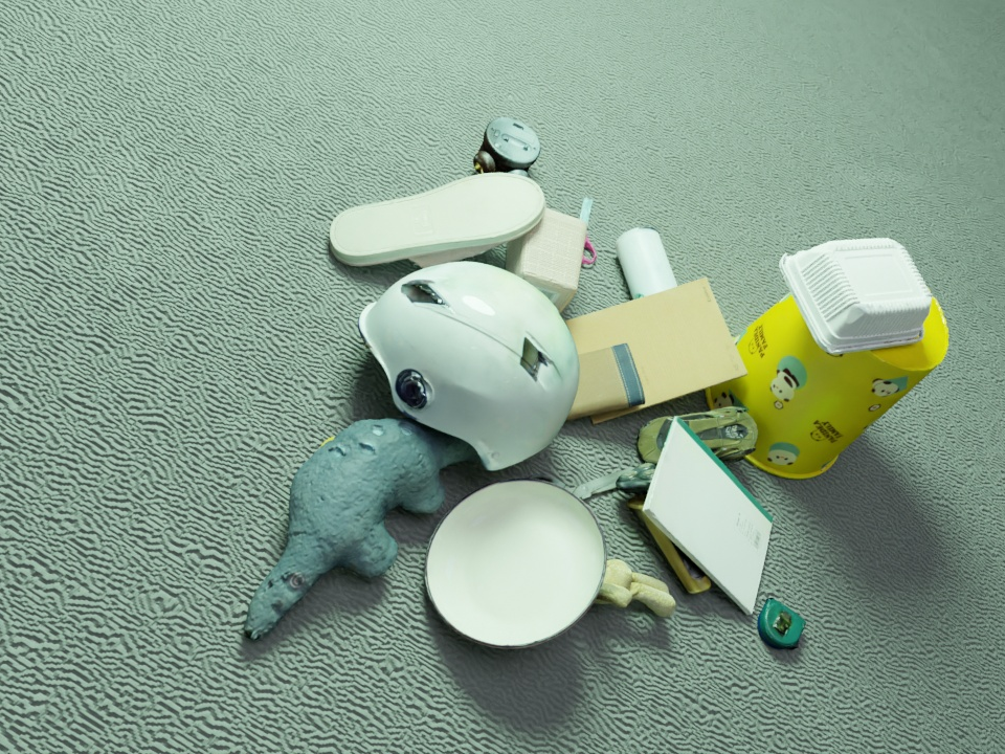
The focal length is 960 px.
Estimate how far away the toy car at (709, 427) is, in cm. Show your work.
Edge pixels: (637, 436), (758, 432)
Physical size across the view ≈ 15.4 cm
Size in pixels = √((758 − 637)² + (436 − 432)²) = 121 px
Distance = focal length × physical size / size in pixels = 960 × 15.4 / 121 = 122.2 cm
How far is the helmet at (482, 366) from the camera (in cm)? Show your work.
Edge pixels: (430, 266), (528, 458)
Physical size across the view ≈ 24.1 cm
Size in pixels = √((528 − 430)² + (458 − 266)²) = 216 px
Distance = focal length × physical size / size in pixels = 960 × 24.1 / 216 = 107.1 cm
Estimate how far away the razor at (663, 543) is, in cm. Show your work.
Edge pixels: (632, 468), (693, 594)
Physical size across the view ≈ 16.7 cm
Size in pixels = √((693 − 632)² + (594 − 468)²) = 140 px
Distance = focal length × physical size / size in pixels = 960 × 16.7 / 140 = 114.5 cm
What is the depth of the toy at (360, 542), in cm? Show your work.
Edge pixels: (421, 425), (245, 636)
Physical size across the view ≈ 28.5 cm
Size in pixels = √((421 − 245)² + (636 − 425)²) = 275 px
Distance = focal length × physical size / size in pixels = 960 × 28.5 / 275 = 99.5 cm
